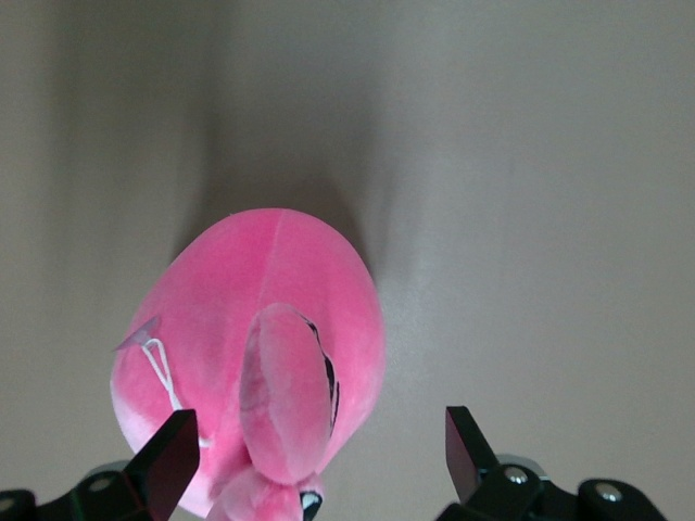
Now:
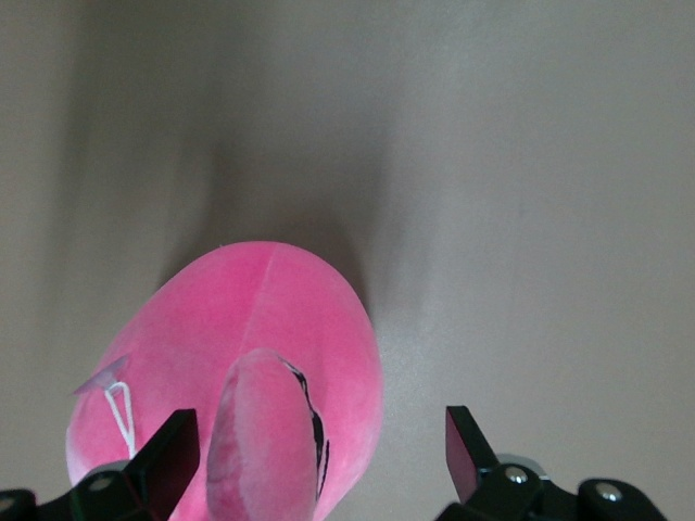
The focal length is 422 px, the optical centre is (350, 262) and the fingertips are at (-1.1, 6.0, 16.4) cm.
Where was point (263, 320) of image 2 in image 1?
[275, 280]
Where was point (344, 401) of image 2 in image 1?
[351, 347]
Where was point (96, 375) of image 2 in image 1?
[132, 333]
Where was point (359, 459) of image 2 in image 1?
[366, 398]
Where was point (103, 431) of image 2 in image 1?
[144, 380]
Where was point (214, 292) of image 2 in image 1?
[229, 256]
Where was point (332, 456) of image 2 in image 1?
[342, 395]
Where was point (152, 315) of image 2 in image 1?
[175, 279]
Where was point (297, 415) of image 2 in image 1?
[312, 355]
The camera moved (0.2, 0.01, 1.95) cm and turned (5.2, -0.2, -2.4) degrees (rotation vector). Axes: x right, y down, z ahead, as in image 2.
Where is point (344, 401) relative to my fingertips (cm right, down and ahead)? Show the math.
Same point in image 1: (351, 347)
Lens distortion: small
Corrected for the turn = (351, 347) rotated by (-5.2, 0.2, 2.4) degrees = (348, 388)
Disparity in y = 388 - 401 = -13 px
Pixels from centre = 388 - 262 = 126 px
Depth = (focal length * move down - pixels from centre * move ahead) / disparity = (422 * 0.01 - 126 * 1.95) / (-13) = (4.22 - 245.7) / (-13) = -241.48 / (-13) = 18.6 cm
Right of the camera = (x - centre x) * depth / focal length = (344 - 350) * 18.6 / 422 = -0.3 cm
Down from the camera = (y - centre y) * depth / focal length = (401 - 262) * 18.6 / 422 = 6.1 cm
Offset = (right, down, depth) - fingertips = (-0.3, 6.1, 18.6) - (-1.1, 6.0, 16.4) = (0.8, 0.1, 2.2) cm
Would the fingertips close on that exact spot? no
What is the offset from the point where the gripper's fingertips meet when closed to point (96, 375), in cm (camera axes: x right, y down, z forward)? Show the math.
Same point in image 1: (132, 333)
Lens distortion: small
Corrected for the turn = (132, 333) rotated by (-5.2, 0.2, 2.4) degrees = (126, 364)
Disparity in x = 126 - 96 = 30 px
Pixels from centre = 126 - 350 = -224 px
Depth = (focal length * move right - pixels from centre * move ahead) / disparity = (422 * 0.2 - (-224) * 1.95) / 30 = (84.4 - (-436.8)) / 30 = 521.2 / 30 = 17.4 cm
Right of the camera = (x - centre x) * depth / focal length = (96 - 350) * 17.4 / 422 = -10.5 cm
Down from the camera = (y - centre y) * depth / focal length = (375 - 262) * 17.4 / 422 = 4.7 cm
Offset = (right, down, depth) - fingertips = (-10.5, 4.7, 17.4) - (-1.1, 6.0, 16.4) = (-9.4, -1.3, 1.0) cm
Would the fingertips close on that exact spot? no
